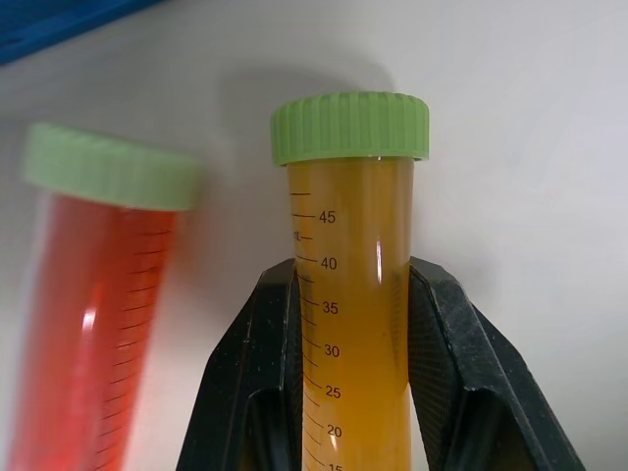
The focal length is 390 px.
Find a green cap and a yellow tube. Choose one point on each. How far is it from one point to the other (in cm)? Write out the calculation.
Green cap: at (81, 164), depth ≈ 8.5 cm
Yellow tube: at (349, 203), depth ≈ 7.8 cm
Difference across the image ≈ 5.9 cm
Depth difference = 8.5 − 7.8 = 0.7 cm
Straight-line distance = √(difference across the image² + depth difference²) = √(5.9² + 0.7²) = 5.9 cm
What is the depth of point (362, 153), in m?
0.07
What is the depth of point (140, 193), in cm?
8.8
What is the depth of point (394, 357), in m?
0.08
